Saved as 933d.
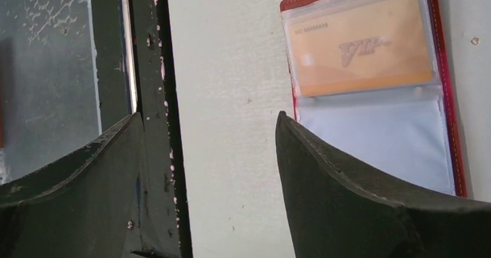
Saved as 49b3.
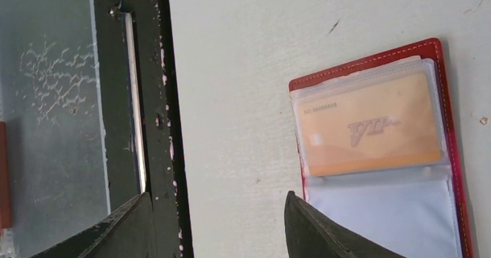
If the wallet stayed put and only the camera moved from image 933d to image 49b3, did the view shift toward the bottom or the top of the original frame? The top.
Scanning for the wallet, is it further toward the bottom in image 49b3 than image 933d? Yes.
